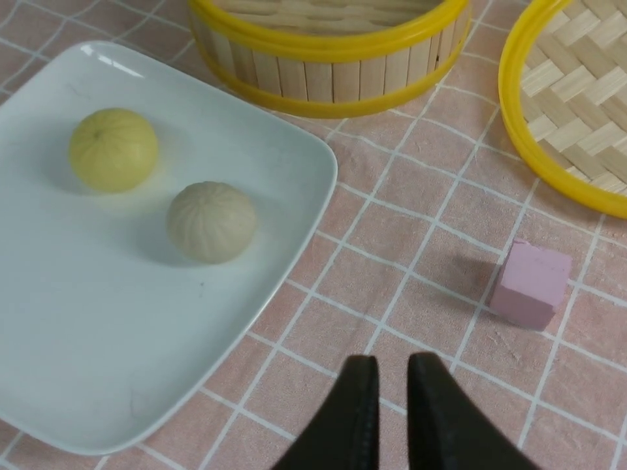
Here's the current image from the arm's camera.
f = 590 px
[request] Distance of pixel (450, 290) from the lens, in millimeters?
[reply] Approximately 360 millimetres.
[request] What distance separates pixel (201, 36) from the camera, in millimeters?
[reply] Approximately 446 millimetres.
[request] Camera-to-pixel (117, 303) range, in millimeters?
[reply] Approximately 369 millimetres.
[request] Measure the straight-line distance from pixel (168, 298) to pixel (450, 290). Report lengths in millimeters.
[reply] Approximately 172 millimetres.
[request] Pixel (573, 402) or pixel (168, 298), which one's closer?
[reply] Pixel (573, 402).
[request] Estimate how far from the lens pixel (57, 288) is. Report lengths in millimeters.
[reply] Approximately 378 millimetres.
[request] Estimate how far pixel (201, 36) lies from pixel (57, 288) in the physical scene. Report lengths in millimeters.
[reply] Approximately 204 millimetres.
